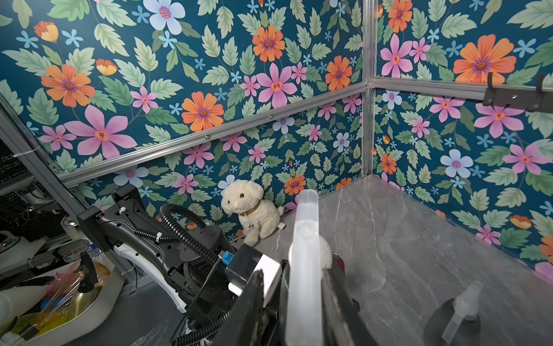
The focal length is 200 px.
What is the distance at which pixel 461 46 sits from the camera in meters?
0.465

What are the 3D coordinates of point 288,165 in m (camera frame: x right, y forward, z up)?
(0.052, 0.794, 0.030)

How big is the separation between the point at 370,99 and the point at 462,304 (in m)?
0.673

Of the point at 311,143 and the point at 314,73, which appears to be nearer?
the point at 314,73

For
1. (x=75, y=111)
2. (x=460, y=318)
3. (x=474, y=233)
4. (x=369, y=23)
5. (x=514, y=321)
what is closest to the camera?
(x=460, y=318)

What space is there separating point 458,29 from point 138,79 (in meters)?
0.820

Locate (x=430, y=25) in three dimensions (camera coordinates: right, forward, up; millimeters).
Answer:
(425, 511, 378)

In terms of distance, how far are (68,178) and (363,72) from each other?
3.218ft

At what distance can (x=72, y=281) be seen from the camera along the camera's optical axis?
26.30 inches

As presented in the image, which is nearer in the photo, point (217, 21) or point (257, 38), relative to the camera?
point (217, 21)

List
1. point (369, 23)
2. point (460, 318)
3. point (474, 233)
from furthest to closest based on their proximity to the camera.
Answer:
1. point (369, 23)
2. point (474, 233)
3. point (460, 318)

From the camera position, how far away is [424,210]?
68.3cm

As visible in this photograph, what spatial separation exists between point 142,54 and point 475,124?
34.67 inches

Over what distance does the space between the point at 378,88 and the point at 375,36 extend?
0.547ft

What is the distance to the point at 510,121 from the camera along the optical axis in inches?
16.78

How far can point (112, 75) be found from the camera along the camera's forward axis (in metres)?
0.507

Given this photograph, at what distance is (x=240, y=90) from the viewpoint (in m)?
0.621

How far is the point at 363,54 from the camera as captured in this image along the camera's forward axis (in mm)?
718

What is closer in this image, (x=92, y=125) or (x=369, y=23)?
(x=92, y=125)

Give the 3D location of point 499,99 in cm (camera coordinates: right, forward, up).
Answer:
(50.1, 41.1, 15.3)

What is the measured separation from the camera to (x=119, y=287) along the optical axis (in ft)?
2.249

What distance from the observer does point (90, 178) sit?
55.9cm

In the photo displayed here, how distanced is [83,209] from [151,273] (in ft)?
1.267
